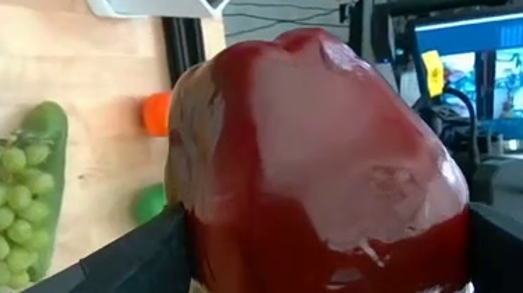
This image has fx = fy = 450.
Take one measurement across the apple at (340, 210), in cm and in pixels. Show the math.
Real size ≈ 5.8 cm
Opposite edges: (192, 246), (465, 181)
Apparent size = √((465 − 192)² + (246 − 181)²) = 281 px
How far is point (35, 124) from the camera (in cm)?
40.7
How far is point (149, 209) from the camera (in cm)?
53.1
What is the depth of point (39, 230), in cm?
37.4
